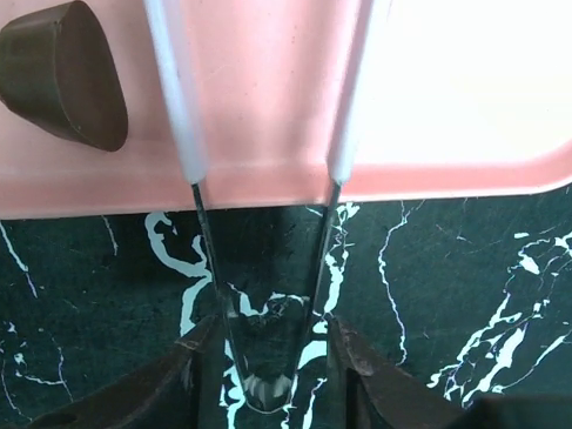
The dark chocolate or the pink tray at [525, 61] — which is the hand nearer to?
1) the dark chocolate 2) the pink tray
1
